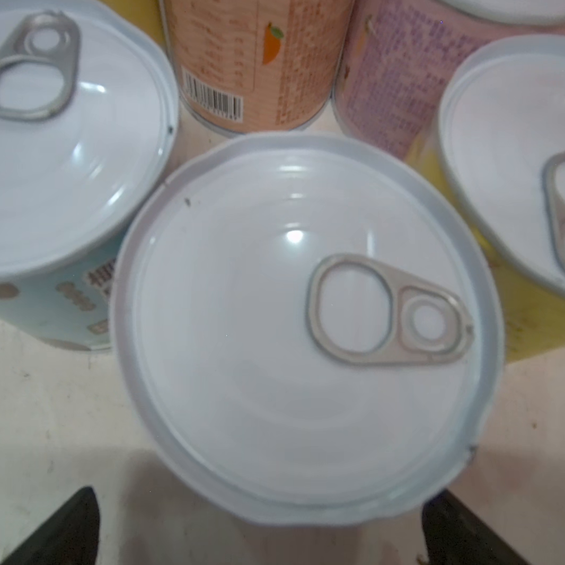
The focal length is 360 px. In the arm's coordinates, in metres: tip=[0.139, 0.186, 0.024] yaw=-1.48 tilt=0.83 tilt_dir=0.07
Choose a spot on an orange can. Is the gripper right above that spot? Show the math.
Orange can: pixel (256, 42)
Going straight down, the gripper lands at: (251, 507)
Gap right in the image ≈ 0.001 m
Gap up in the image ≈ 0.131 m
Image right, in the arm's axes = (cos(yaw), sin(yaw)) = (cos(-1.48), sin(-1.48)) = (0.091, -0.996)
Image up, in the arm's axes = (-sin(yaw), cos(yaw)) = (0.996, 0.091)
Move = gap right × image right + gap up × image up = 0.001 × (0.091, -0.996) + 0.131 × (0.996, 0.091) = (0.131, 0.011) m
Goal = tip + move = (0.139, 0.186) + (0.131, 0.011) = (0.270, 0.197) m
Distance to move = √(0.131² + 0.011²) = 0.131 m
Lined up (within 0.02 m)? 0.131 ≥ 0.02, so no
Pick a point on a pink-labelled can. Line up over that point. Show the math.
Pink-labelled can: pixel (415, 31)
Going straight down, the gripper lands at: (251, 507)
Gap right in the image ≈ 0.051 m
Gap up in the image ≈ 0.129 m
Image right, in the arm's axes = (cos(yaw), sin(yaw)) = (cos(-1.48), sin(-1.48)) = (0.091, -0.996)
Image up, in the arm's axes = (-sin(yaw), cos(yaw)) = (0.996, 0.091)
Move = gap right × image right + gap up × image up = 0.051 × (0.091, -0.996) + 0.129 × (0.996, 0.091) = (0.133, -0.039) m
Goal = tip + move = (0.139, 0.186) + (0.133, -0.039) = (0.272, 0.147) m
Distance to move = √(0.133² + (-0.039)²) = 0.139 m
Lined up before moving (within 0.02 m)? 0.139 ≥ 0.02, so no
